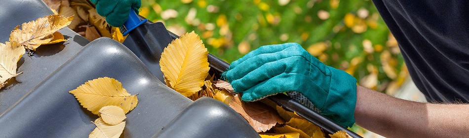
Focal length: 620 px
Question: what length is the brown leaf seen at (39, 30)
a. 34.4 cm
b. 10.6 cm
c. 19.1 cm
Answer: b.

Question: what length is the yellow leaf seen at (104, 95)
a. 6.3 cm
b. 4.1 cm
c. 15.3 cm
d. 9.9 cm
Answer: d.

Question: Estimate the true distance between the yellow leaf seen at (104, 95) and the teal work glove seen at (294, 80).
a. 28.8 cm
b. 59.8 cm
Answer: a.

